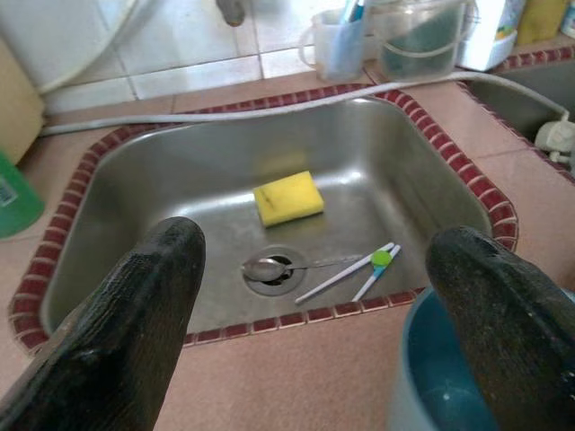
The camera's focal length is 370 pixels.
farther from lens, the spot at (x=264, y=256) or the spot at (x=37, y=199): spot at (x=264, y=256)
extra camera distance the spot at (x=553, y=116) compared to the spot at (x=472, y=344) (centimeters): 48.1
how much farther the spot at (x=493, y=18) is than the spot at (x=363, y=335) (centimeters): 20.6
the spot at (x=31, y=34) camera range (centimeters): 45.7
